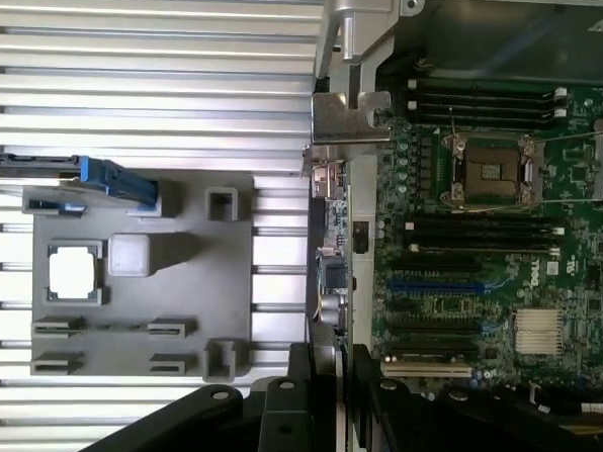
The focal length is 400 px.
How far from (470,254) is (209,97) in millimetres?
308

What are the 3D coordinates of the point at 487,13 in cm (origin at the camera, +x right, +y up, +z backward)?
(12.7, 14.5, -27.3)

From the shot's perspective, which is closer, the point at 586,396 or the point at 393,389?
the point at 393,389

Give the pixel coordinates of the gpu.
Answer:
(329, 269)

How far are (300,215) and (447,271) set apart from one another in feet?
0.513

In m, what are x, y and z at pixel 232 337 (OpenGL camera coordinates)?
(-0.070, -0.113, -0.402)

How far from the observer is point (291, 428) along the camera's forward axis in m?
0.084

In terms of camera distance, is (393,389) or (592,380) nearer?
(393,389)

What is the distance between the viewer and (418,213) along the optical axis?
39.2 centimetres

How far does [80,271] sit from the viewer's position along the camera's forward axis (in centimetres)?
38.1

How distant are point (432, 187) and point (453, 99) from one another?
89 millimetres

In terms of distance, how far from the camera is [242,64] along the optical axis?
1.348 feet

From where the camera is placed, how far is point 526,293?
1.303ft

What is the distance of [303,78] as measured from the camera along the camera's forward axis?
1.351ft

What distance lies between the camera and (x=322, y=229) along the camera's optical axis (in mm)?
394

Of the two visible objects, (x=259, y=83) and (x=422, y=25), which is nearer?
(x=422, y=25)

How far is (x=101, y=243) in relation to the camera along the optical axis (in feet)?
1.271

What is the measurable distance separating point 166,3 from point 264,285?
0.307 m
